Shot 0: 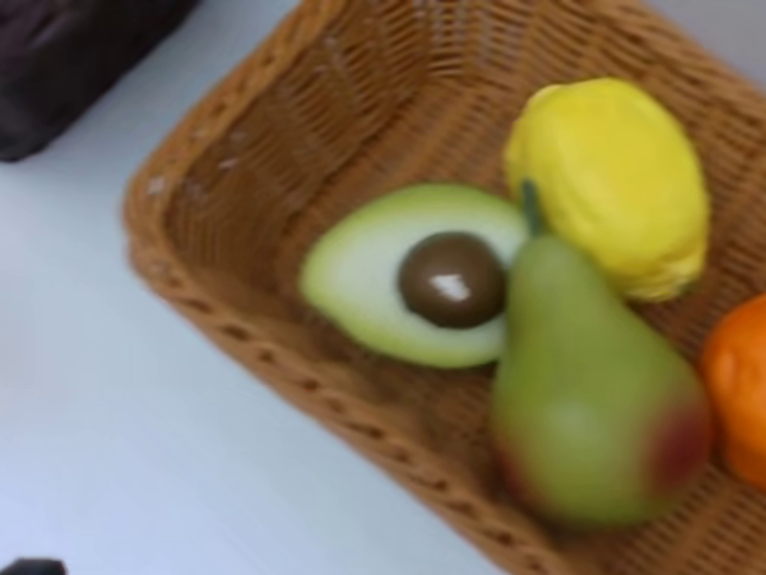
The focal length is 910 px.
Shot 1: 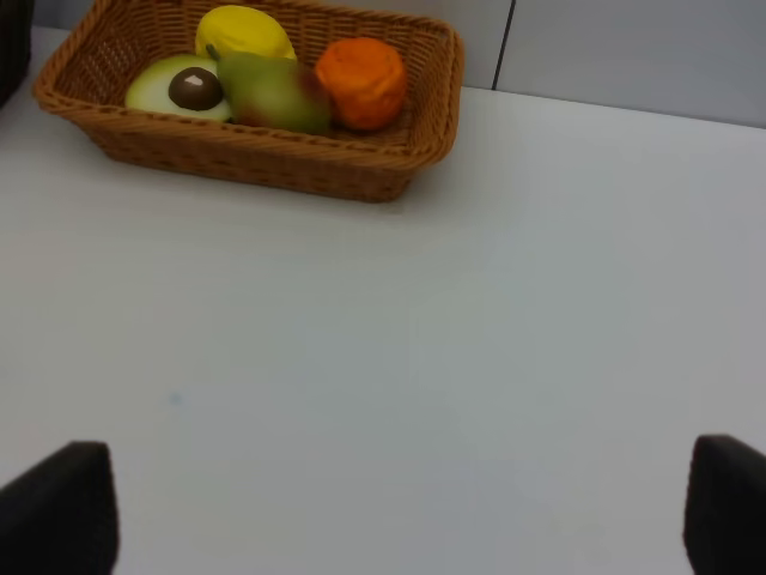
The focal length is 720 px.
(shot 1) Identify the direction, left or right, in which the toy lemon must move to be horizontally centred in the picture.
right
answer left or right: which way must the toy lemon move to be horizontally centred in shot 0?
left
